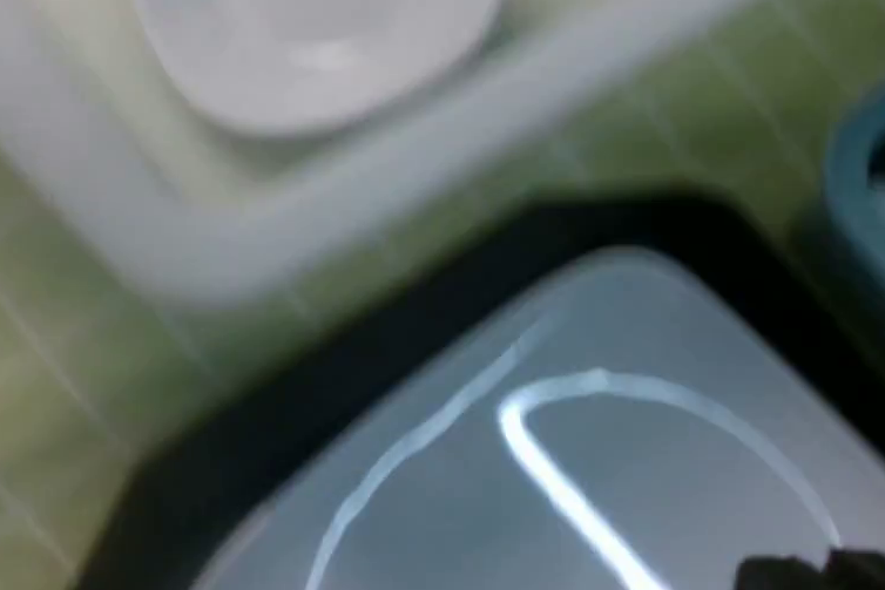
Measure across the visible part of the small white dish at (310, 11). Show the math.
Real size ≈ 12.5 cm
Edge pixels: (144, 25), (491, 25)
Size in pixels = 491 − 144 = 347 px
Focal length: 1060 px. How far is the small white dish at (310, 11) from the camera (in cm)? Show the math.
Depth = focal length × real size ÷ size in pixels = 1060 × 12.5 ÷ 347 = 38.2 cm
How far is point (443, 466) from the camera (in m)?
0.385
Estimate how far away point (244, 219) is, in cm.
24.3
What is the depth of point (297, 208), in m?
0.245
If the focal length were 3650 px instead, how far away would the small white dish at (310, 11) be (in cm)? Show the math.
Depth = focal length × real size ÷ size in pixels = 3650 × 12.5 ÷ 347 = 131.5 cm
